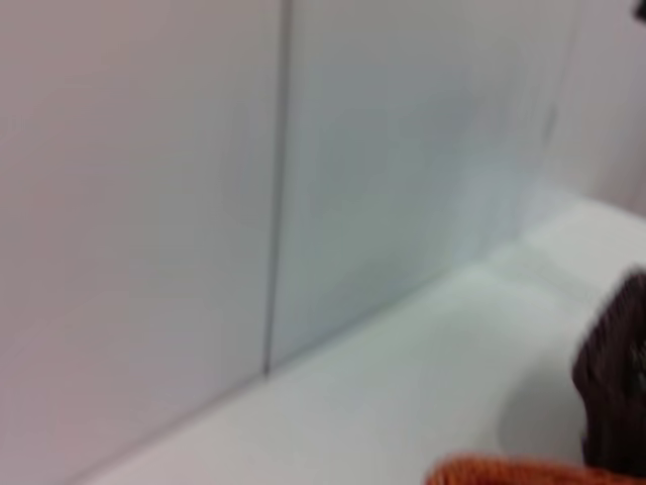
> Can you tell how far pixel column 483, row 350 is from the camera (cm)? No need to be exact.
Looks like 61 cm.
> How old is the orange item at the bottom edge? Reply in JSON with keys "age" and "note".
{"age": null, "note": "can't tell age from a photo"}
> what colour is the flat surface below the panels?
White or off-white.
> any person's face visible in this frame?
No, none visible.
> Judging by depth only, is pixel column 594, row 249 nearer to the viewer than the pale wall seen at column 151, row 202? (Y/N)
N
